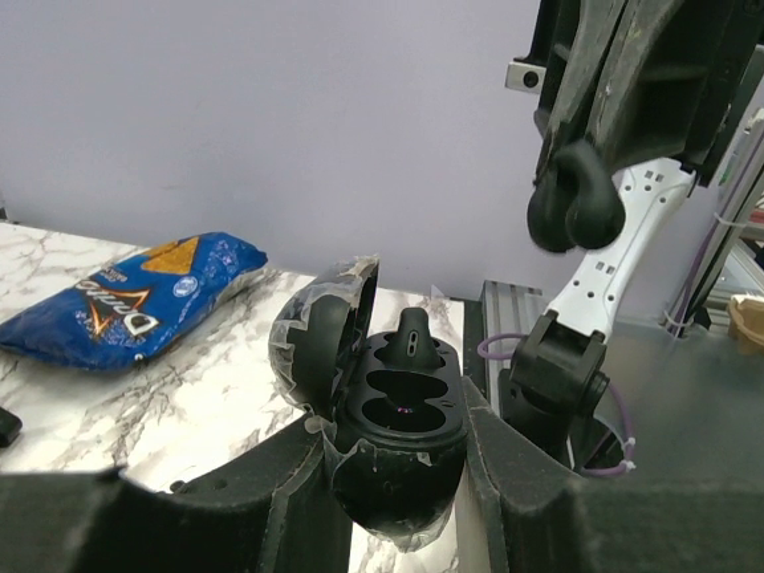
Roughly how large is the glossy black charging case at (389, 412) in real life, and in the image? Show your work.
True span: about 4.9 cm
Opposite edges: (321, 276), (445, 521)
Apparent span = sqrt((445 - 321)^2 + (521 - 276)^2) = 275 px
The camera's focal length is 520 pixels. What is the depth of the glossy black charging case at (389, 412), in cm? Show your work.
Depth = focal length * true span / apparent span = 520 * 4.9 / 275 = 9.3 cm
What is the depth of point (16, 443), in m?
0.46
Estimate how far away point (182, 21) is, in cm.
62.1
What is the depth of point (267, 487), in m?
0.07
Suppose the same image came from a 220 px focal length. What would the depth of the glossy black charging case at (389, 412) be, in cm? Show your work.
Depth = focal length * true span / apparent span = 220 * 4.9 / 275 = 3.9 cm
